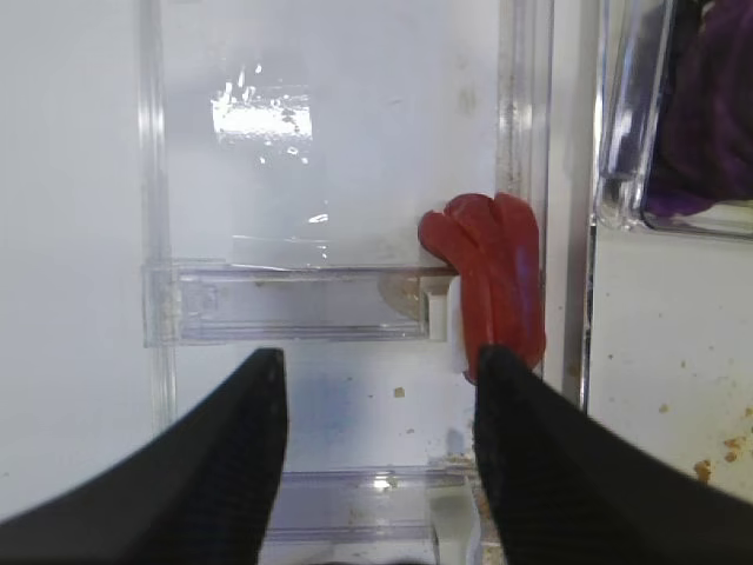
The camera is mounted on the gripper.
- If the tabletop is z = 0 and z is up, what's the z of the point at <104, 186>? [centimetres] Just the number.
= 0.0
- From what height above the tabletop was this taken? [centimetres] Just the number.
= 27.2
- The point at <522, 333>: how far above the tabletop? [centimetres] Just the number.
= 5.2
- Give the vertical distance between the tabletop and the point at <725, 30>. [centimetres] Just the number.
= 3.0
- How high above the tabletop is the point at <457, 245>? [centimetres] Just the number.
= 5.2
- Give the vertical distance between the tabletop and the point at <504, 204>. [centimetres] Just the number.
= 3.9
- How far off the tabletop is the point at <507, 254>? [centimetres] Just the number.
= 5.2
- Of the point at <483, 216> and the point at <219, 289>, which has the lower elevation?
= point at <219, 289>
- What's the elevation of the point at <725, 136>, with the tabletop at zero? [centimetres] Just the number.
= 3.2
